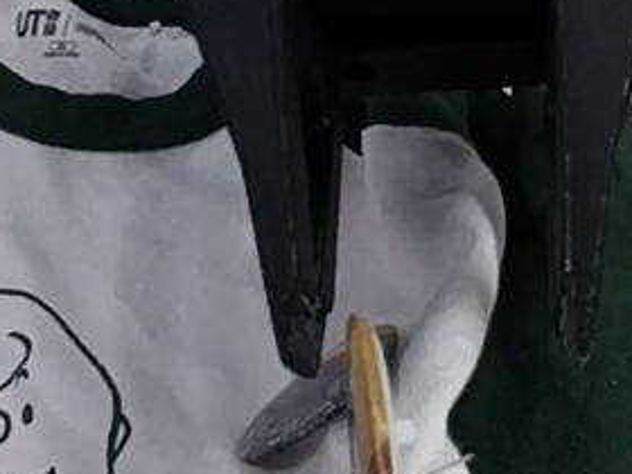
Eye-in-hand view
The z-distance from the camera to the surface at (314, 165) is 13.4 cm.
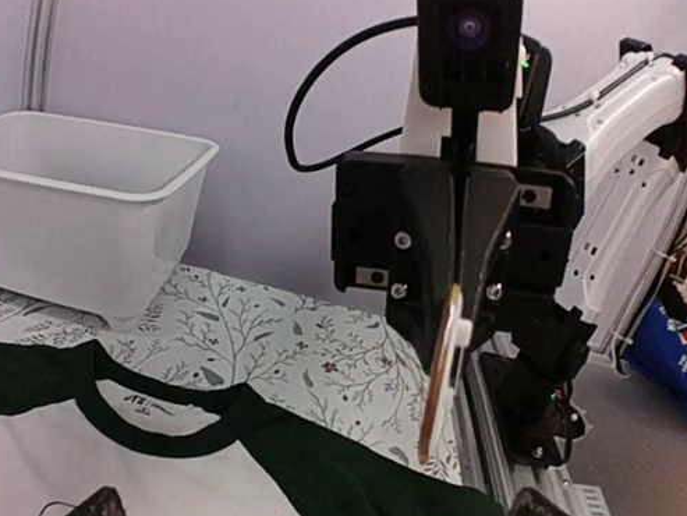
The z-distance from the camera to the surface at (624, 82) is 34.4 cm.
